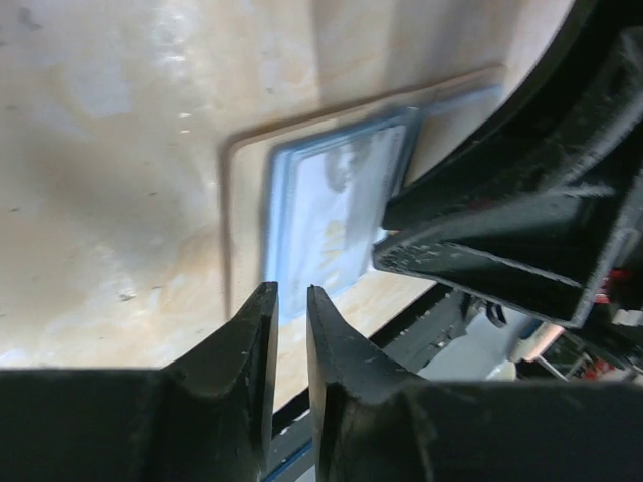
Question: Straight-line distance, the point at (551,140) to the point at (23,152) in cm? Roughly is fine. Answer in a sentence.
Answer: The straight-line distance between the point at (551,140) and the point at (23,152) is 14 cm.

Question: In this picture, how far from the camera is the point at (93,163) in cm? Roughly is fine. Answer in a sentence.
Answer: The distance from the camera to the point at (93,163) is 11 cm.

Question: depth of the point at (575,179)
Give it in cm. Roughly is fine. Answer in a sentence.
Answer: The z-distance from the camera to the point at (575,179) is 13 cm.

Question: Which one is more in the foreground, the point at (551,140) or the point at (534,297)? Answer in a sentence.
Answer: Between the point at (551,140) and the point at (534,297), the one closer to the camera is the point at (551,140).

